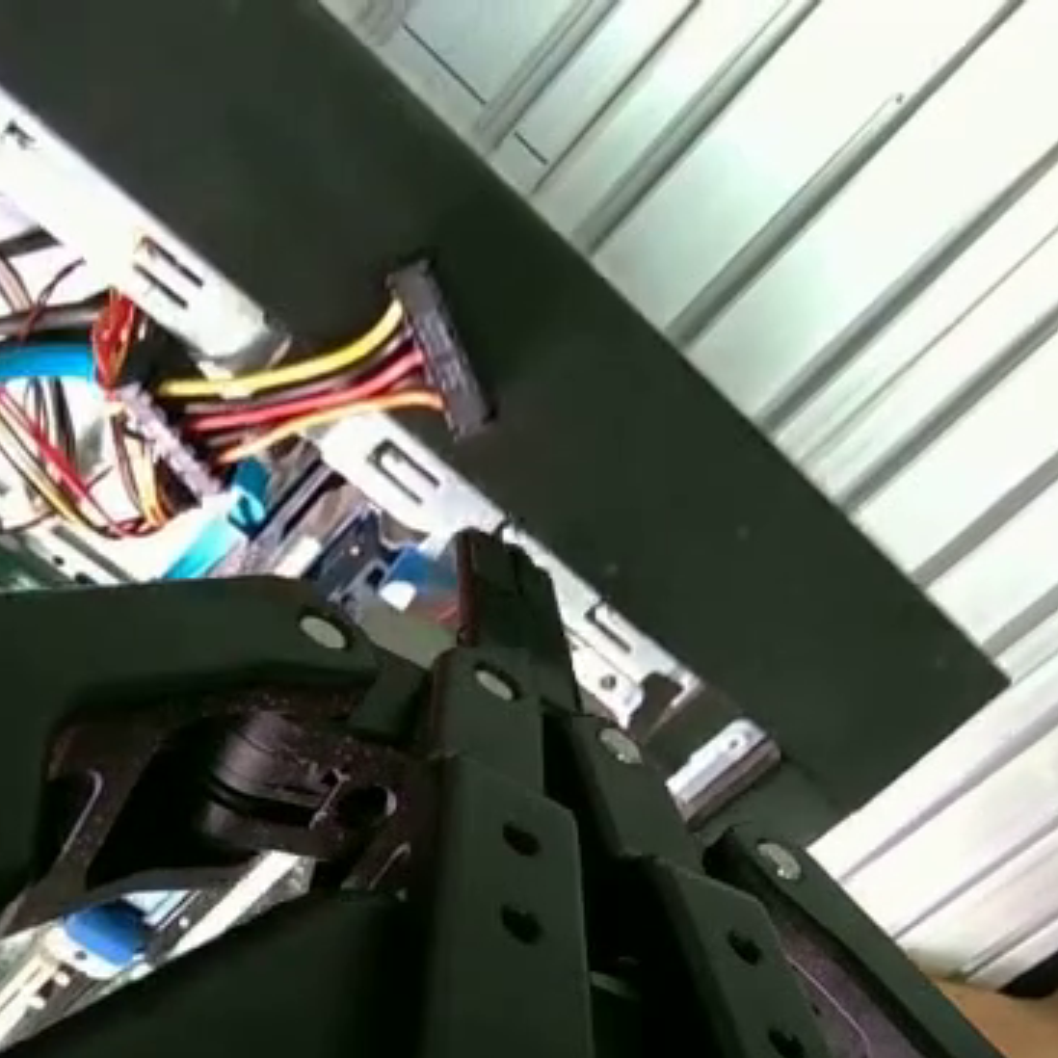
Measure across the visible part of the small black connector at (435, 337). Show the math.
Physical size ≈ 2.4 cm
Endpoints: (405, 267), (476, 431)
Size in the image = √((476 − 405)² + (431 − 267)²) = 179 px
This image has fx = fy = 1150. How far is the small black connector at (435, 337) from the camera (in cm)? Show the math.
Depth = focal length × physical size / size in the image = 1150 × 2.4 / 179 = 15.4 cm
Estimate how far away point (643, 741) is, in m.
0.210
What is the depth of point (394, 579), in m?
0.203
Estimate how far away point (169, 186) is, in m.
0.158
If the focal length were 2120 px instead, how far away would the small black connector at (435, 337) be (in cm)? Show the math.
Depth = focal length × physical size / size in the image = 2120 × 2.4 / 179 = 28.4 cm
